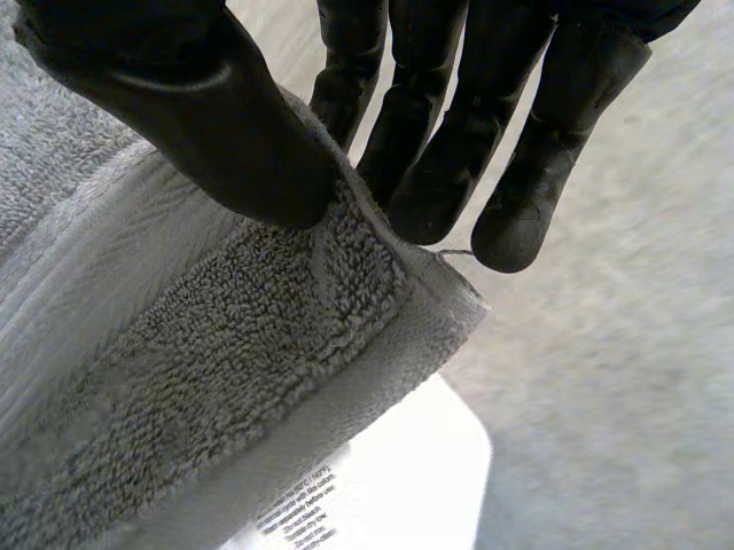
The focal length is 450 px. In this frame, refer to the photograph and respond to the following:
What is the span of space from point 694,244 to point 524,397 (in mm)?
318

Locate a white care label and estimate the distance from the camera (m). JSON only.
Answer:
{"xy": [301, 512], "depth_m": 0.411}

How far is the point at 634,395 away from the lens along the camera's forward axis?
645 millimetres

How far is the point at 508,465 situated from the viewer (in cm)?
75.0

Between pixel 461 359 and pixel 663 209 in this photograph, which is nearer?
pixel 663 209

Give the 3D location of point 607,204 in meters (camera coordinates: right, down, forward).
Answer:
(0.323, -0.088, 0.593)

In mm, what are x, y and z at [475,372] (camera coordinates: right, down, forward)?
(181, 164, 728)

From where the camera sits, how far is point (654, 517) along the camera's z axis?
0.682 meters

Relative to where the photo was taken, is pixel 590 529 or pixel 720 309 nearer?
pixel 720 309

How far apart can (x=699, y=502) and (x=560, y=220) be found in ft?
1.517

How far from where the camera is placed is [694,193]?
55.3 cm

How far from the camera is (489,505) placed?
2.587 feet

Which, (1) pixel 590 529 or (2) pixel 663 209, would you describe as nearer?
(2) pixel 663 209

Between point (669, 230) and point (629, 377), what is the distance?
0.708 ft

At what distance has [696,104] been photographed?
0.528 m

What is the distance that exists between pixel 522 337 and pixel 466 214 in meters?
0.205

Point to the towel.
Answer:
(228, 378)

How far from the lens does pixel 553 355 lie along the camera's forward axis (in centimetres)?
67.4

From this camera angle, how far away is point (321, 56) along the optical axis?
686 millimetres
